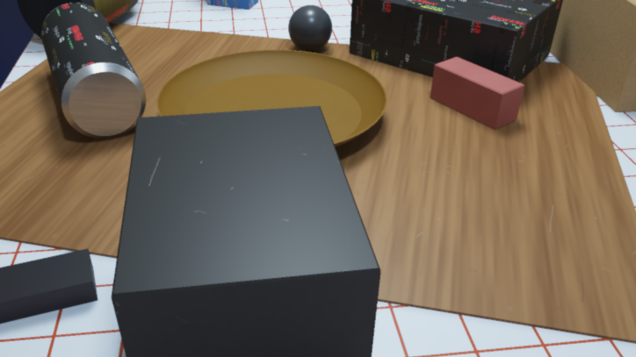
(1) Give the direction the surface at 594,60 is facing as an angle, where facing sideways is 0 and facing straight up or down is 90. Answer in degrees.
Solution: 0
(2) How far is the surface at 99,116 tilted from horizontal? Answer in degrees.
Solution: 90
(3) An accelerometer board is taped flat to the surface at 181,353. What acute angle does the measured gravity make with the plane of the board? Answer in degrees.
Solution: 0
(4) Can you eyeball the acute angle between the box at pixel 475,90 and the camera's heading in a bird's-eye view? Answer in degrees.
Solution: 39
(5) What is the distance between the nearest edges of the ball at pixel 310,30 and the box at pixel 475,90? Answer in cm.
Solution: 11.1
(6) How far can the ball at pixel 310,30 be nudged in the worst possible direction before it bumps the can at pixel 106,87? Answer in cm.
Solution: 14.1
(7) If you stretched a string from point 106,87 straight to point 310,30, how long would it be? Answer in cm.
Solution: 19.1
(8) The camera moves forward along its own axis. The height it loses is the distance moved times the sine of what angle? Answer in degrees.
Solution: 34
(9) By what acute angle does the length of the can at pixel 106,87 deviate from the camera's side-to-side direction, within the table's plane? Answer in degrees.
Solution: 65
